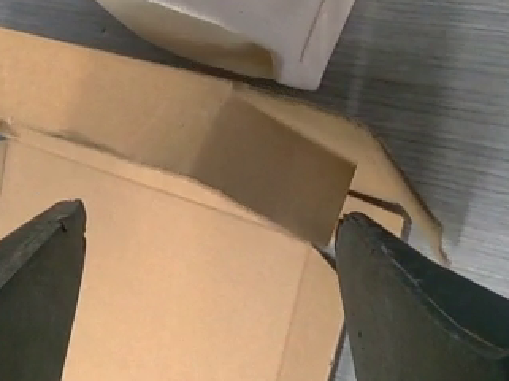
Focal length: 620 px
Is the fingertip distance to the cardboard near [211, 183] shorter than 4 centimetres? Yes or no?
yes
